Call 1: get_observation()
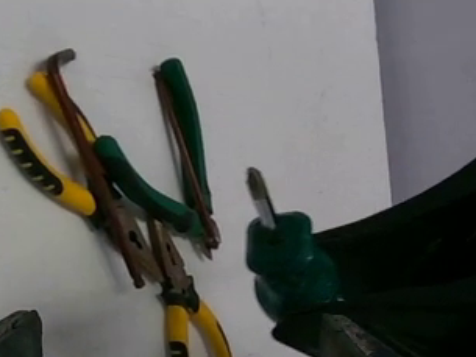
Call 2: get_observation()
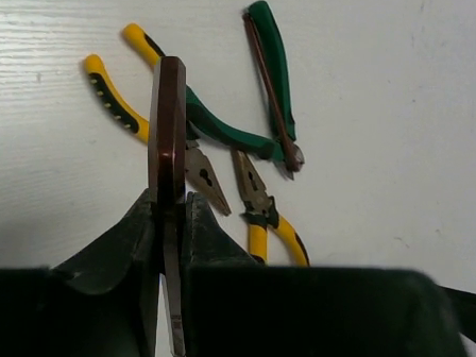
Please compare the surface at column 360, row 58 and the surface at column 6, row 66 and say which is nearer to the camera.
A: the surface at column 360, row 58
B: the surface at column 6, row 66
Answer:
B
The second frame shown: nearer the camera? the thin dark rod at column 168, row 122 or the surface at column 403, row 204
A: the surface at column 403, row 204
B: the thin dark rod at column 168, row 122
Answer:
B
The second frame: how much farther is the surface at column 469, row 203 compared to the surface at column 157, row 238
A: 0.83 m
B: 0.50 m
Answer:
B
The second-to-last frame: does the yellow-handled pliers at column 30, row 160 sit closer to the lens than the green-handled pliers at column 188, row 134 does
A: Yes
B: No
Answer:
A
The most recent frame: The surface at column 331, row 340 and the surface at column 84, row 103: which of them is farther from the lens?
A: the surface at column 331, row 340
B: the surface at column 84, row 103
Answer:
B
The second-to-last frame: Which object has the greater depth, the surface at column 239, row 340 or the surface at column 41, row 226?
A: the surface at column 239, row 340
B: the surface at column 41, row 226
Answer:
A
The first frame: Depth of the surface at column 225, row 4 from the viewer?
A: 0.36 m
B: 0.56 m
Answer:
B
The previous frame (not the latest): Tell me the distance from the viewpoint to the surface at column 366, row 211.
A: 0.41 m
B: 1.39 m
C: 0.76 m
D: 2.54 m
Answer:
C
